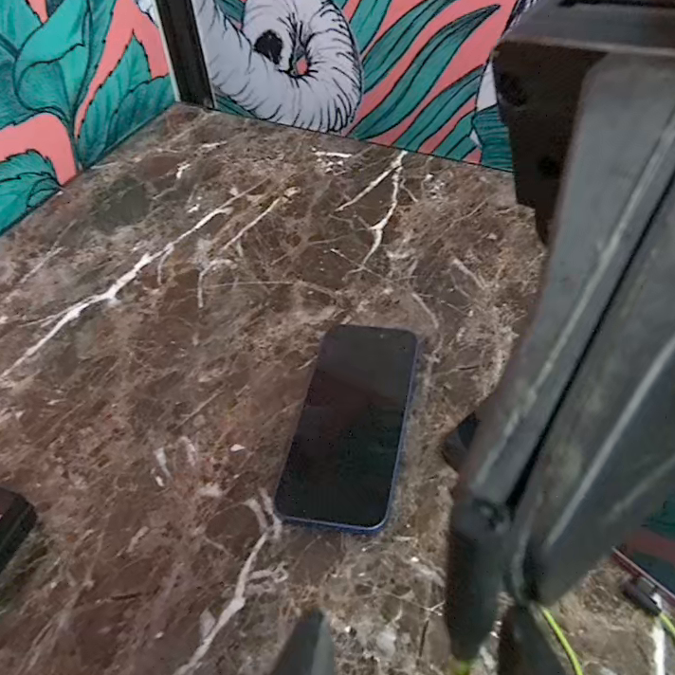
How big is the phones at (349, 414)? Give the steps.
Real size ~ 14.5 cm
Edges: (327, 530), (367, 326)
Size in the image = sqrt((367 - 327)**2 + (530 - 326)**2) = 208 px
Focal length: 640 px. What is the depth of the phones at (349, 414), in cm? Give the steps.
Distance = focal length * real size / size in the image = 640 * 14.5 / 208 = 44.6 cm
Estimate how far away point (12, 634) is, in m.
0.338
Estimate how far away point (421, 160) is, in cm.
66.3
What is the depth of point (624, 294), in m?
0.092
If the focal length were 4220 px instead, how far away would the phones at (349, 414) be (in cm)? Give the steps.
Distance = focal length * real size / size in the image = 4220 * 14.5 / 208 = 294.2 cm
